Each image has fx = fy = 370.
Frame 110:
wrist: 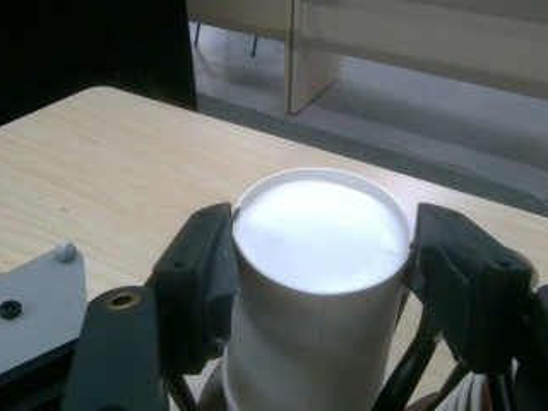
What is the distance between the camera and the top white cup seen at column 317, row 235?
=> ~9.8 cm
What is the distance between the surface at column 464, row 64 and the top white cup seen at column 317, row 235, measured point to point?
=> ~144.4 cm
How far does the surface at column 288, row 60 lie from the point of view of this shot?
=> ~161.0 cm
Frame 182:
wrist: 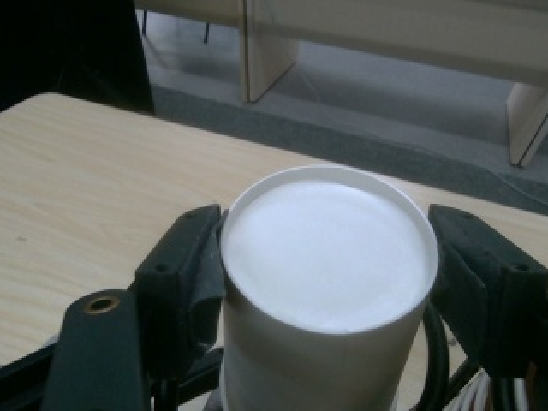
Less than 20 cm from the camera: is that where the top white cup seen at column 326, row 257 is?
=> Yes
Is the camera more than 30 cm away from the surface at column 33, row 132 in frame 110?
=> Yes
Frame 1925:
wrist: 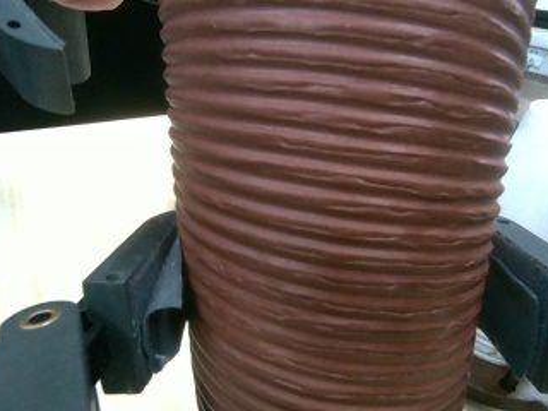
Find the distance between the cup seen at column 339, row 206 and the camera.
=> ~5.4 cm
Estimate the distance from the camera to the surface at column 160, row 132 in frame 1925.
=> ~46.6 cm
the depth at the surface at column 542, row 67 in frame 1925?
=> ~130.1 cm
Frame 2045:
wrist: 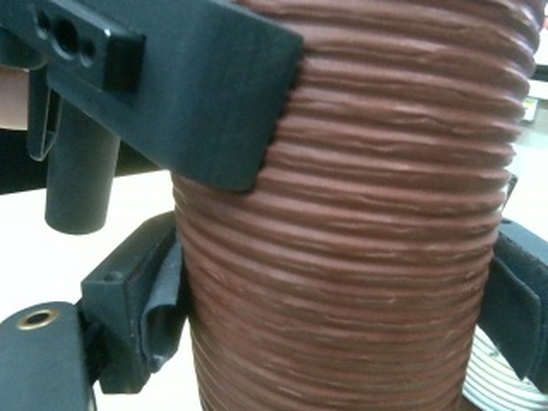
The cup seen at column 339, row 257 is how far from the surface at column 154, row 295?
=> ~3.4 cm
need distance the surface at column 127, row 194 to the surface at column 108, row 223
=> ~7.3 cm
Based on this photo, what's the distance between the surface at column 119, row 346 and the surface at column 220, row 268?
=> ~2.2 cm
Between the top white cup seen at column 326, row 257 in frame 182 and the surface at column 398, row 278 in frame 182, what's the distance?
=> ~1.7 cm
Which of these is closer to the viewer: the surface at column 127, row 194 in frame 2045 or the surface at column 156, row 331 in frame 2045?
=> The surface at column 156, row 331 in frame 2045
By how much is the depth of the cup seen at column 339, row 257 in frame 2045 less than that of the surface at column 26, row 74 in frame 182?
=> 112.1 cm
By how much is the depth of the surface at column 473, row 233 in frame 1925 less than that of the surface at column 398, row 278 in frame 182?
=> 2.2 cm
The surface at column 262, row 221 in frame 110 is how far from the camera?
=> ~10.3 cm
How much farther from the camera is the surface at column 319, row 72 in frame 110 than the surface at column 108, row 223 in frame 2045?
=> 140.6 cm
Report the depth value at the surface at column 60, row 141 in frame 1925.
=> ~42.2 cm
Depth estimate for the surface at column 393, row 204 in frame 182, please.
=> ~10.0 cm
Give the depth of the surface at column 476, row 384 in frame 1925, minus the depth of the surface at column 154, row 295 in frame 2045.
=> 12.8 cm
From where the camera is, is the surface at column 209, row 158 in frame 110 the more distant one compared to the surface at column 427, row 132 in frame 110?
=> No
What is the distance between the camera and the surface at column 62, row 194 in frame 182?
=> ~35.6 cm
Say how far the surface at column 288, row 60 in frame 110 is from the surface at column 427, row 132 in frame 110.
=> ~69.7 cm
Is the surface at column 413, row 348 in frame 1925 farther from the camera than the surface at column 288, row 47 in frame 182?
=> No
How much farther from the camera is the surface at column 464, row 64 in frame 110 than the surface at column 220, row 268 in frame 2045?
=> 121.7 cm
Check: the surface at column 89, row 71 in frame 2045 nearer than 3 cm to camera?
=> No
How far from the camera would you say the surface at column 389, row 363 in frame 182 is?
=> ~8.2 cm
